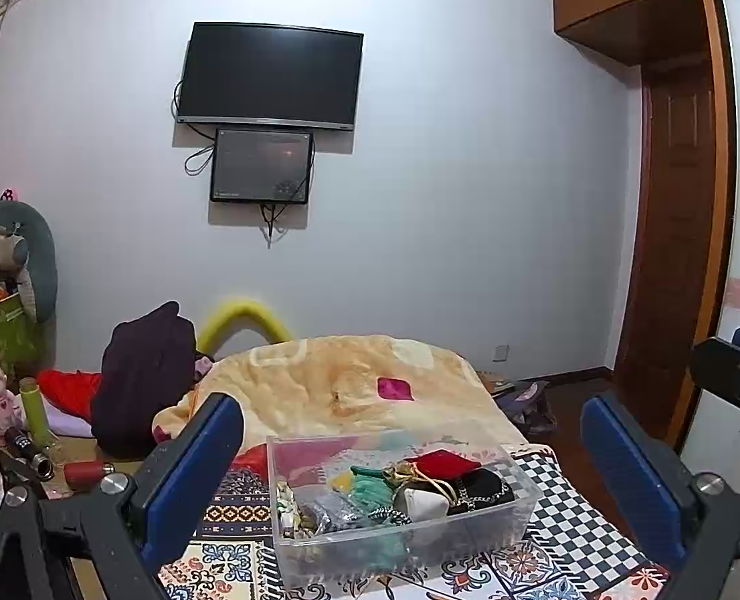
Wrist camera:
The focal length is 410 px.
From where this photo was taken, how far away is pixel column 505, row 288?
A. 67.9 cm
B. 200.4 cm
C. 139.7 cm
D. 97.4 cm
B
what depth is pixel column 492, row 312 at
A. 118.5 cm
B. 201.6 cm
B
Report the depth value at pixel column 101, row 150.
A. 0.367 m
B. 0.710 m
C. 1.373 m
C
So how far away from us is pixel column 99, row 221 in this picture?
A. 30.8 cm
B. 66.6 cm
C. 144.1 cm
C
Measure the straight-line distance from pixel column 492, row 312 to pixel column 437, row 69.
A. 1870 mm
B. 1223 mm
B
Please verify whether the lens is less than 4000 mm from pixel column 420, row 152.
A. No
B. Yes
B
